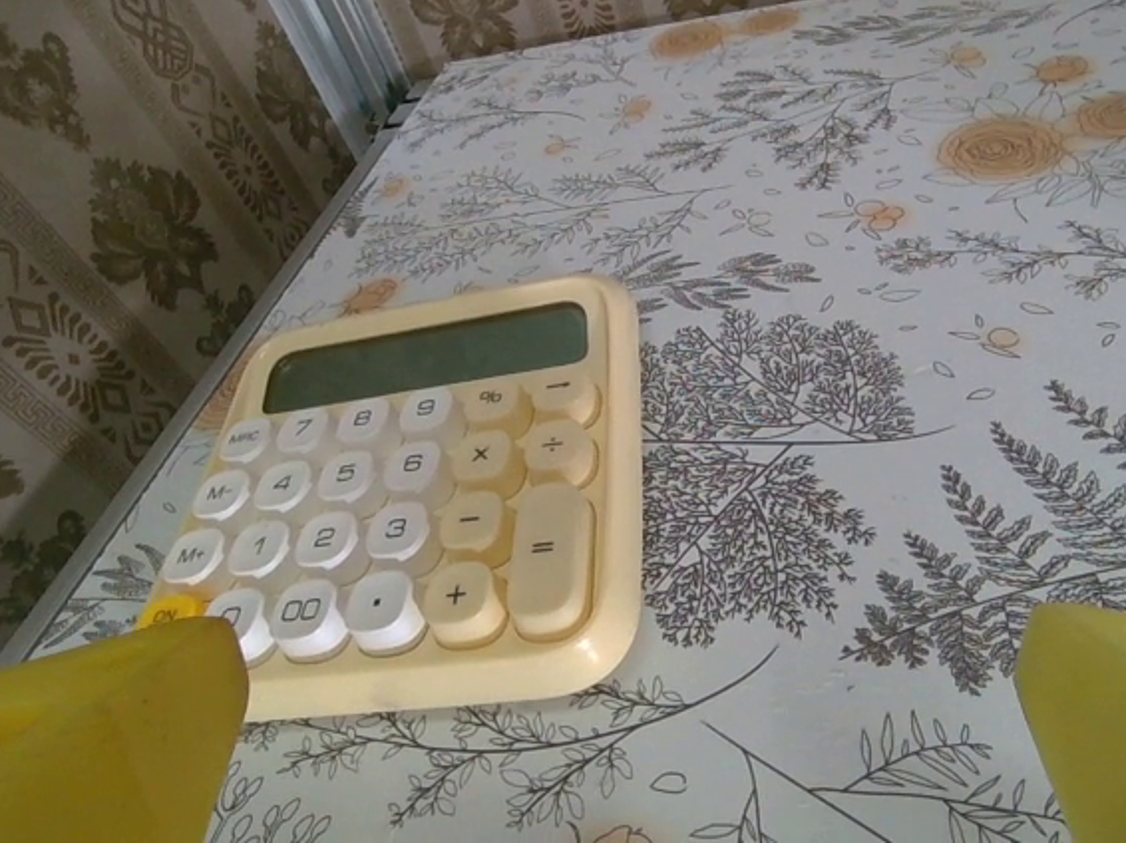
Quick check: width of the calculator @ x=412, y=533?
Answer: 12 cm
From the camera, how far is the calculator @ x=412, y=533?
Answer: 18 cm
